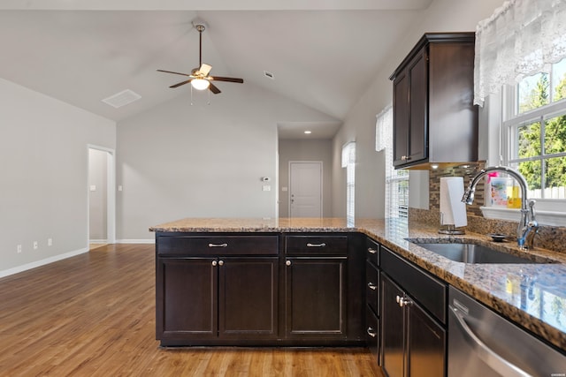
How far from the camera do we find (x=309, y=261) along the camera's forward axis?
2254mm

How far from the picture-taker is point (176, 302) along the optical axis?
2250mm

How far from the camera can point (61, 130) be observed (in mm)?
5230

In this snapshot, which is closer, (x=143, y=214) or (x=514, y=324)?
(x=514, y=324)

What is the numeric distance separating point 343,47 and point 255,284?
9.28 ft

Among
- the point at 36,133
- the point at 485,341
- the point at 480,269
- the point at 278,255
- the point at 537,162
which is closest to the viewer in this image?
the point at 485,341

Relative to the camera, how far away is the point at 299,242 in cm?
226

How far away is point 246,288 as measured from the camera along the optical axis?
2.25m

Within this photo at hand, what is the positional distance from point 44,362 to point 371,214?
381 cm

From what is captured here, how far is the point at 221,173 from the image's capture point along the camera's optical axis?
6.82 meters

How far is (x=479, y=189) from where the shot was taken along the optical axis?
2.02 m

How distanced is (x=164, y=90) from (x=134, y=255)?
128 inches

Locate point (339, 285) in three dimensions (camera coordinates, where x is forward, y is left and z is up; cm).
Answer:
(225, -40, -70)

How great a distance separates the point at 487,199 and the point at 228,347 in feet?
6.76

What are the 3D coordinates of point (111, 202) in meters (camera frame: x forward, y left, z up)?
(6.71, 3.65, -0.30)

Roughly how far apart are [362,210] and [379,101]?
71.0 inches

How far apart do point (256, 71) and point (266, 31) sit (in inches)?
77.9

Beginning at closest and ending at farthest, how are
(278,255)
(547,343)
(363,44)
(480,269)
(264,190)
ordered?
(547,343) < (480,269) < (278,255) < (363,44) < (264,190)

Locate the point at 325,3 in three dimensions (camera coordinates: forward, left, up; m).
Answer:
(2.63, -0.36, 1.56)

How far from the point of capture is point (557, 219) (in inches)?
56.3

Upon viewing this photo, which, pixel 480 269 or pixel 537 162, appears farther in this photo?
pixel 537 162

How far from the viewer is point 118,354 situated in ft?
7.48

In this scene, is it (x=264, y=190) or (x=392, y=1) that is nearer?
(x=392, y=1)
